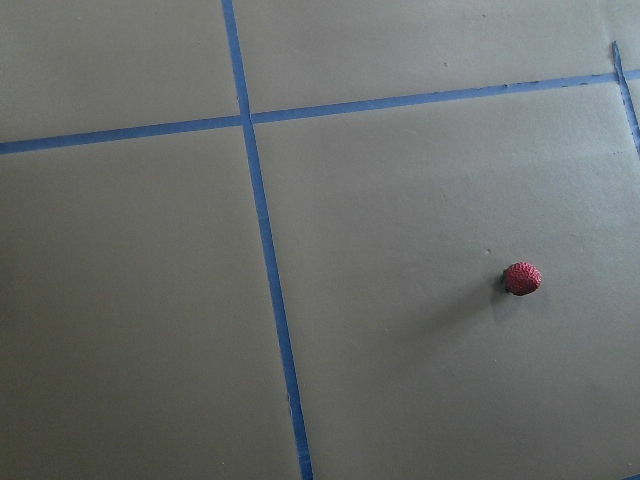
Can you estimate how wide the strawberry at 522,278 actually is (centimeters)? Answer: Approximately 3.2 centimetres
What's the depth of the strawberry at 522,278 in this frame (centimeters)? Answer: Approximately 41.6 centimetres
